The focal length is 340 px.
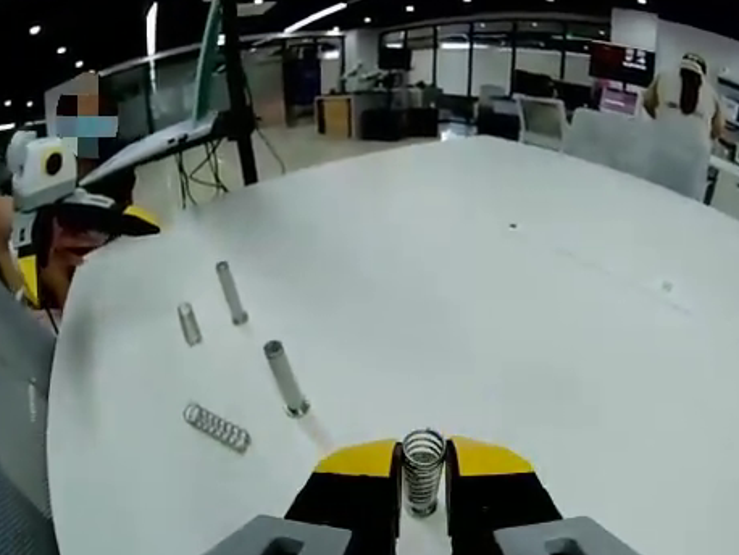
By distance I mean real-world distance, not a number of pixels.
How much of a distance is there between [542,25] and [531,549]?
6244mm

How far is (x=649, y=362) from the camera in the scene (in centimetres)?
20.3

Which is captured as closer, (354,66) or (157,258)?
(157,258)

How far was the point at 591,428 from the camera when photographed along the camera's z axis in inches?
6.68

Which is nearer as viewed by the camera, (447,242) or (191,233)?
(447,242)

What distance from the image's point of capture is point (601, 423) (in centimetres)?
17.1

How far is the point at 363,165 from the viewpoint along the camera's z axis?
732 mm

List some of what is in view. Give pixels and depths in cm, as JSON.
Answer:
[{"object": "spring", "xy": [421, 479], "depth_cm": 11.4}]

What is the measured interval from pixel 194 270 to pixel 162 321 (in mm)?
100

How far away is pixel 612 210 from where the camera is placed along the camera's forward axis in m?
0.485

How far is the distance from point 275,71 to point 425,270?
6281mm

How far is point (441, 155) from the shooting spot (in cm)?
79.3

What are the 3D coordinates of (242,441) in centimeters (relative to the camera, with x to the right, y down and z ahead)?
(-8.2, 10.0, 18.5)

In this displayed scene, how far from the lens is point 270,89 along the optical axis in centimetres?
522.7

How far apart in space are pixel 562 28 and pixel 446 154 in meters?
5.437

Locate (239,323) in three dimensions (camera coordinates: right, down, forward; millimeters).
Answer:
(-119, 40, 293)

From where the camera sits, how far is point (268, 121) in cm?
544.0
